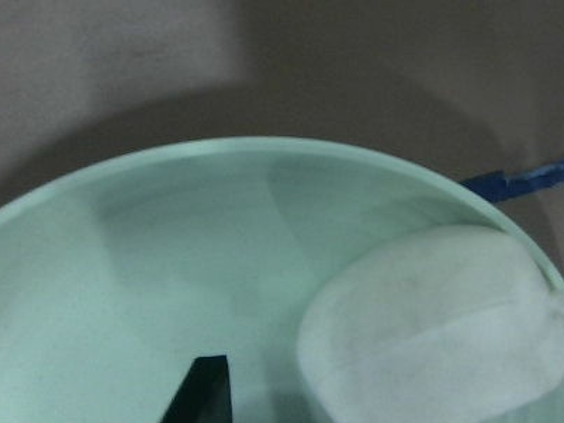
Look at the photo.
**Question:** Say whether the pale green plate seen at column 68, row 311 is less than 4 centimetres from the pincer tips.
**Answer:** No.

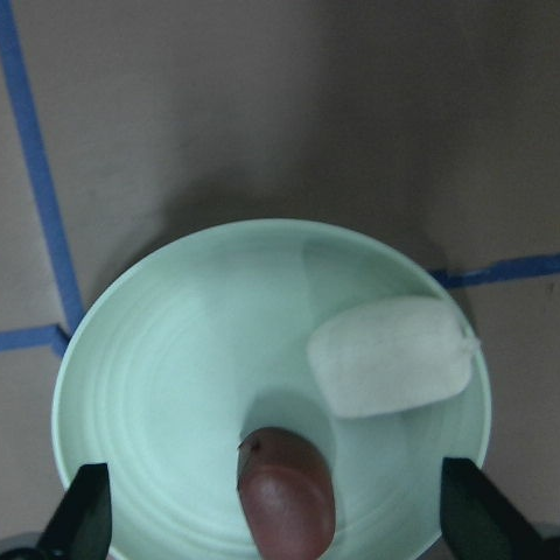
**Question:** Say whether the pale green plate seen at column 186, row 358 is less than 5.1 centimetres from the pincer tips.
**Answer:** No.

